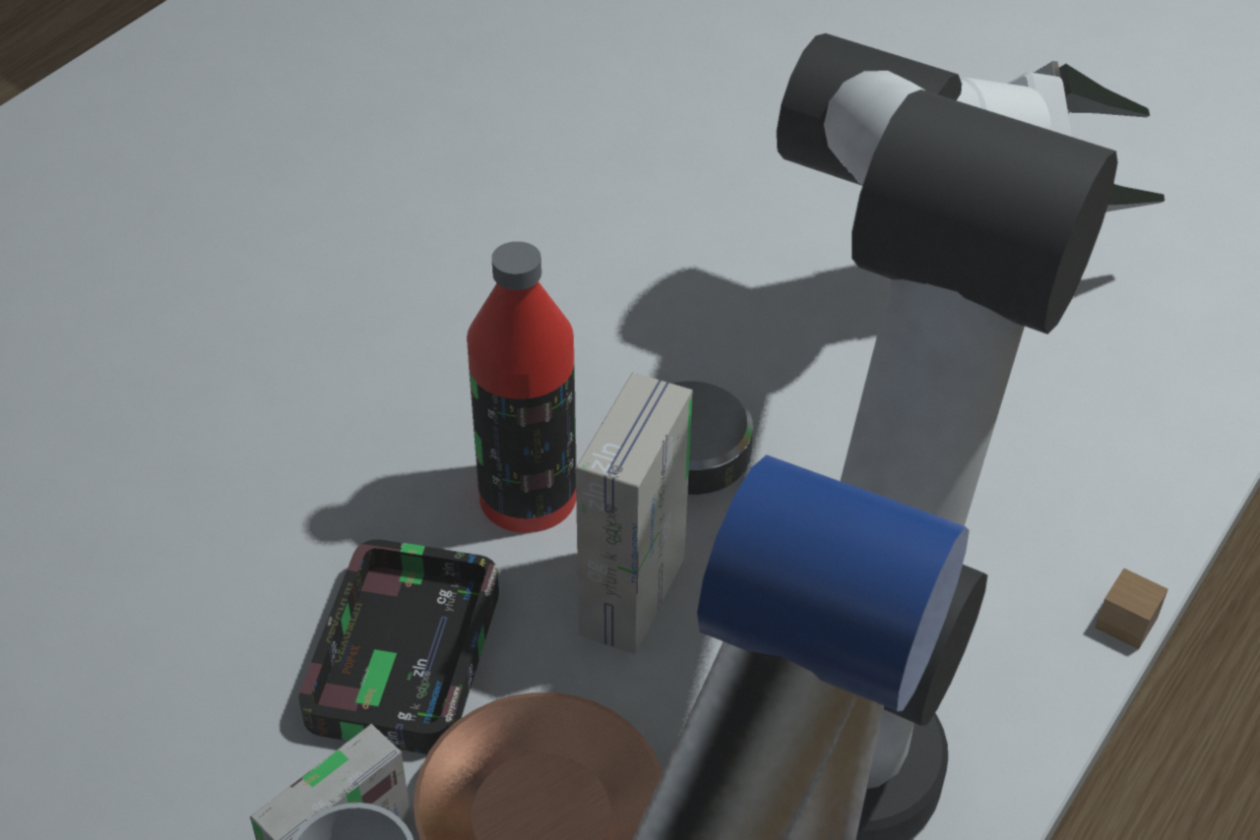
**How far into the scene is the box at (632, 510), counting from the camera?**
40.8 in

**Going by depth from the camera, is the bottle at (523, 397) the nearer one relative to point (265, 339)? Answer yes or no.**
yes

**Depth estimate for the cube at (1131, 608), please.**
44.4 in

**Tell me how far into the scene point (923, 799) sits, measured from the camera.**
40.4 in

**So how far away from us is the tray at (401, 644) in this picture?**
44.8 in

